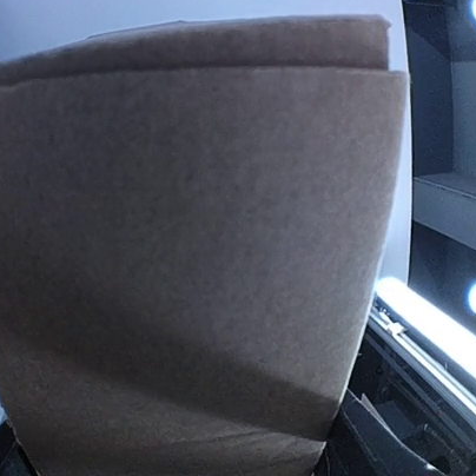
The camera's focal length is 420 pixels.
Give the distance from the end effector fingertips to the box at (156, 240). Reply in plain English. The separation between the fingertips and the box at (156, 240) measures 0.059m.
